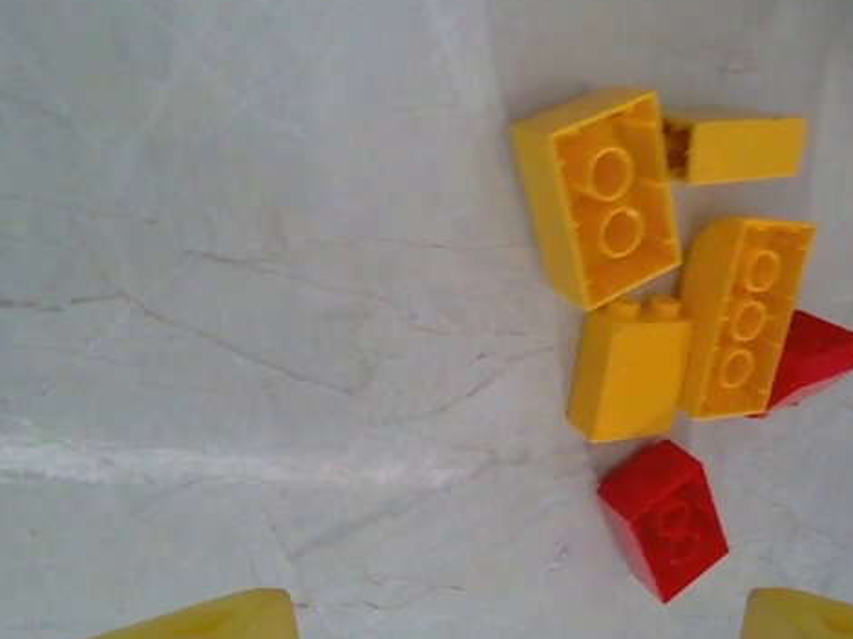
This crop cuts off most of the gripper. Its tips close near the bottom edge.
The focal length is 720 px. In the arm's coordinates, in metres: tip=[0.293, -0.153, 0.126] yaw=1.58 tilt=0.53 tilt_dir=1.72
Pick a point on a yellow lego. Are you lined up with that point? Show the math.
Yellow lego: pixel (590, 156)
Going straight down, the gripper lands at: (300, 358)
Offset right in the picture ≈ 0.068 m
Offset up in the picture ≈ 0.047 m
Picture right, in the arm's axes = (cos(yaw), sin(yaw)) = (cos(1.58), sin(1.58)) = (-0.009, 1.000)
Picture up, in the arm's axes = (-sin(yaw), cos(yaw)) = (-1.000, -0.009)
Move = offset right * picture right + offset up * picture up = 0.068 * (-0.009, 1.000) + 0.047 * (-1.000, -0.009) = (-0.048, 0.068) m
New position = tip + move = (0.293, -0.153) + (-0.048, 0.068) = (0.245, -0.085) m
Distance to move = sqrt((-0.048)^2 + 0.068^2) = 0.083 m
Lined up (within 0.02 m)? 0.083 >= 0.02, so no
